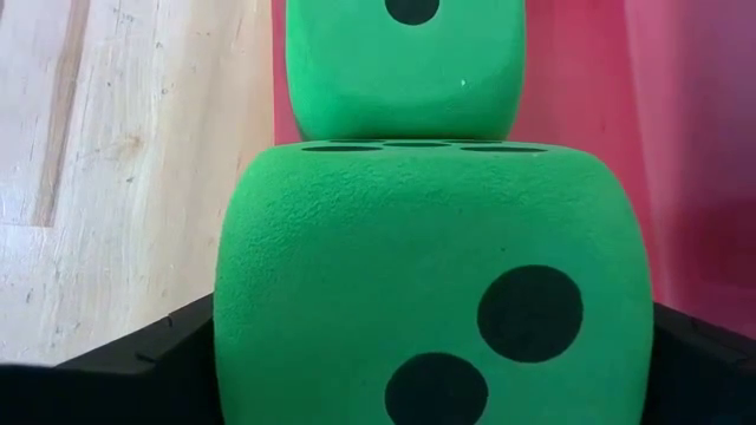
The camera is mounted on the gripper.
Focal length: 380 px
Query: The green die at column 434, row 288 doesn't move, so does the pink tray at column 639, row 96 have to travel farther from the camera or closer to the camera to get to it?
Result: closer
Query: Toward the pink tray at column 639, row 96: must the green die shift left or right in the frame?
Result: right
Query: To get to the pink tray at column 639, row 96, what vertical direction in the photo does the green die need to move in?
Result: up
